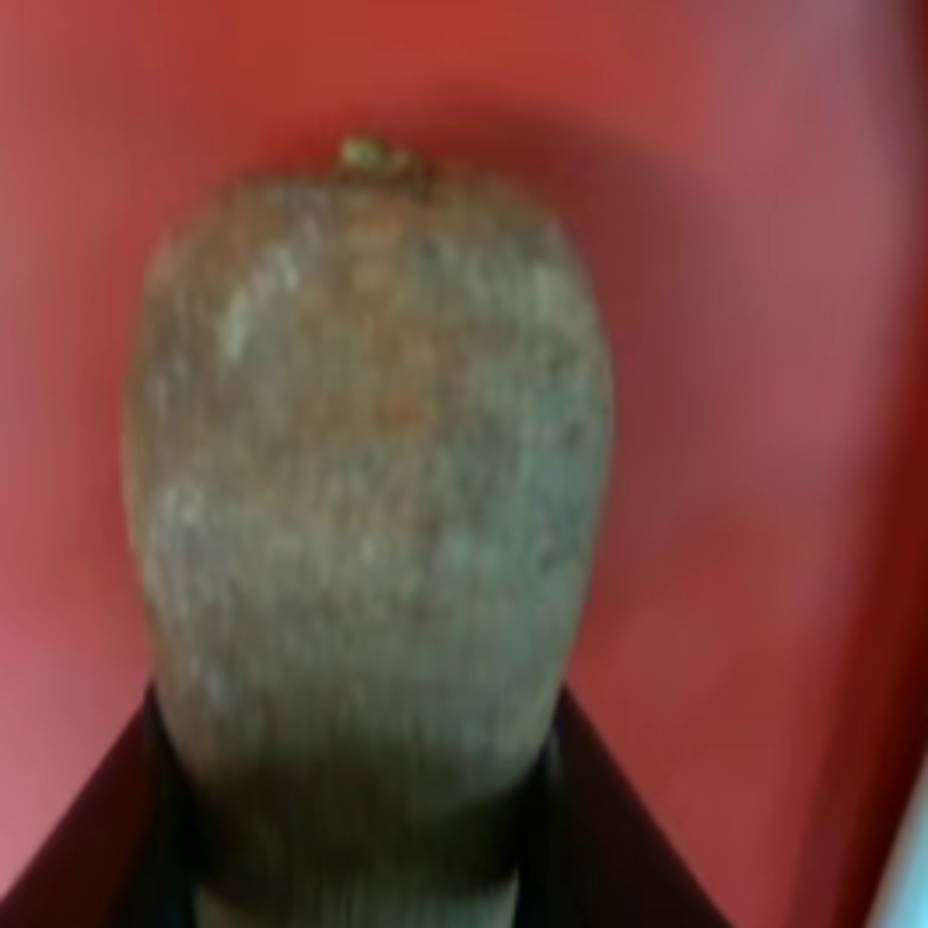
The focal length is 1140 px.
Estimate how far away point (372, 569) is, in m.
0.073
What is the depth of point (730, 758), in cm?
11.6
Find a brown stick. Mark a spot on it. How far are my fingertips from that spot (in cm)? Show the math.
Where the fingertips would meet: pixel (356, 742), depth ≈ 9.5 cm
Brown stick: pixel (369, 446), depth ≈ 7.2 cm
Ahead = object depth − fingertip depth = 7.2 − 9.5 = -2.3 cm
Right of the fingertips ≈ 0.1 cm
Down from the fingertips ≈ -2.7 cm
Total distance = √(ahead² + right² + down²) = √((-2.3)² + 0.1² + (-2.7)²) = 3.5 cm
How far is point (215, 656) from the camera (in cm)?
7.6
